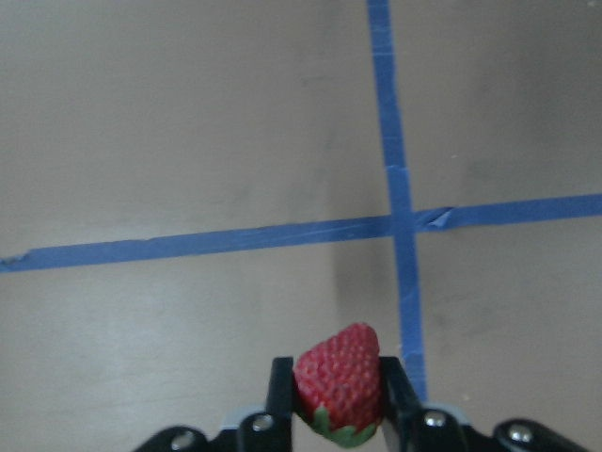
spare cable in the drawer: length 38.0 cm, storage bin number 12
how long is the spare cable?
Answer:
The spare cable is 38.0 cm long.
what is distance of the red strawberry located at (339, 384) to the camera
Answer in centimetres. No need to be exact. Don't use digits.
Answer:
fourteen centimetres
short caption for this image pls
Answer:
Gripper holding a strawberry over a taped surface
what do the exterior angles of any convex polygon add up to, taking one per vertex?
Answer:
They always add up to 360 degrees.
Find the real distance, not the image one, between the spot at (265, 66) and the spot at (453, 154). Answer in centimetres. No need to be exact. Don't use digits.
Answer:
nine centimetres
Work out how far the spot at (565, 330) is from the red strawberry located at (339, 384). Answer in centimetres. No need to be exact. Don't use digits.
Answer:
thirteen centimetres
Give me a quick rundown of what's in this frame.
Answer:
A black two-fingered gripper at the bottom edge is holding a red strawberry with its green end toward the bottom of the image. Behind it is a plain greyish-brown surface with two strips of blue tape crossing on it. Nothing else is sitting on the surface in view.
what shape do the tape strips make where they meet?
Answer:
They form a cross, with one strip running roughly across and the other roughly up and down.
